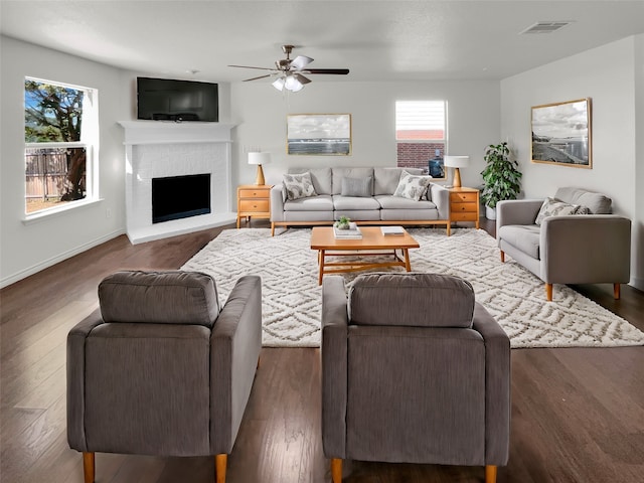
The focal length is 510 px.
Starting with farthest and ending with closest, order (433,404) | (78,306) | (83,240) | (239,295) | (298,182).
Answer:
(298,182), (83,240), (78,306), (239,295), (433,404)

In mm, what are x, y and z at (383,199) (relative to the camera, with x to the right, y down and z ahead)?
(902, -609, 7402)

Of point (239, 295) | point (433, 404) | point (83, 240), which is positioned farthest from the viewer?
point (83, 240)

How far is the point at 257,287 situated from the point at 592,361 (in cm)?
205

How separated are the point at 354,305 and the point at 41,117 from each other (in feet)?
16.7

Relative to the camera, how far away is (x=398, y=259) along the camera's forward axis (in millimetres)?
5516

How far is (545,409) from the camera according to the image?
2475 millimetres

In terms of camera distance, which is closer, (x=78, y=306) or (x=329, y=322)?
(x=329, y=322)

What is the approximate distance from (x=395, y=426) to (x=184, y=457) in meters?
0.90

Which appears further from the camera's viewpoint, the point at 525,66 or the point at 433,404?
the point at 525,66

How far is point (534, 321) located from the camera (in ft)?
12.1

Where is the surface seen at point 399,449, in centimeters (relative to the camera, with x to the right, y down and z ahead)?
(28, 76, 185)

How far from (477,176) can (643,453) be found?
273 inches

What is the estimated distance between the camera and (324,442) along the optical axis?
1.86m

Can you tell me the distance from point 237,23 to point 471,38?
2.24 meters

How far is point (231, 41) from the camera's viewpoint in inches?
197

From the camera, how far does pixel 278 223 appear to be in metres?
7.37

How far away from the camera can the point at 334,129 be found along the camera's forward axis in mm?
8523

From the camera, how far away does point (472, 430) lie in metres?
1.80

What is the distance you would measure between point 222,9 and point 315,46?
158 cm

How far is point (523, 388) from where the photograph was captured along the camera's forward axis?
2.69m

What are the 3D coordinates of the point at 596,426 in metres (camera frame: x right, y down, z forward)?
(1.25, 0.84, 2.31)

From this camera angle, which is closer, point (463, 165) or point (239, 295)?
point (239, 295)
